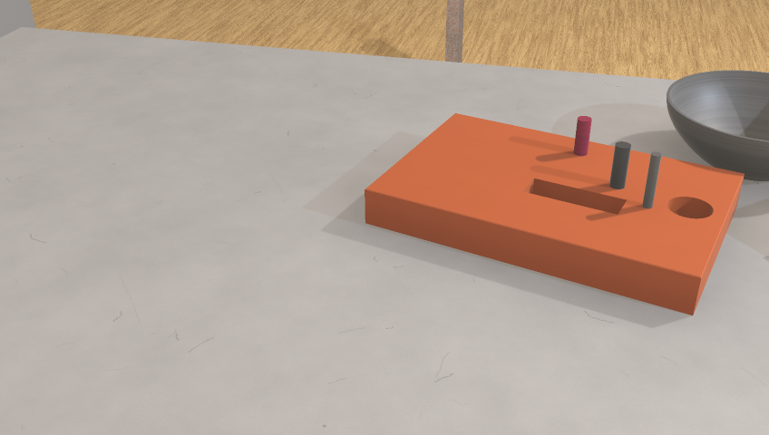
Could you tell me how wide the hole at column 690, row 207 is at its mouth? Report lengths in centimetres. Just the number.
2.6
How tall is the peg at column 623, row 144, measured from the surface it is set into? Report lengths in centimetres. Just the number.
2.8
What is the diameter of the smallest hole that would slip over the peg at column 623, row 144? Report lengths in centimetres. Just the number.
0.9
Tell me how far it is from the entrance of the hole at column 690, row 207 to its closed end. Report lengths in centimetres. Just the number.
1.0
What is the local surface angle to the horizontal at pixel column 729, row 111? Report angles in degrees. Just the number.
47
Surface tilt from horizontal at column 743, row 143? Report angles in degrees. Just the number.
80
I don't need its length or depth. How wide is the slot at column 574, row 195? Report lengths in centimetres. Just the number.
2.0
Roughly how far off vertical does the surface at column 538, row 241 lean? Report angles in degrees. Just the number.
0
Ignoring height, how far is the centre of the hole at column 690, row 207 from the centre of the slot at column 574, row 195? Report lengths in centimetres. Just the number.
6.7
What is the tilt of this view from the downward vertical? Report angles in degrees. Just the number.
59
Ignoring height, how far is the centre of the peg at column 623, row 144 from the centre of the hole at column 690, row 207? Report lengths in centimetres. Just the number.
4.5
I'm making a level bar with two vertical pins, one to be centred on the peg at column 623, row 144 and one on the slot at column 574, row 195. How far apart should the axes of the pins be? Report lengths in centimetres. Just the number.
3.1
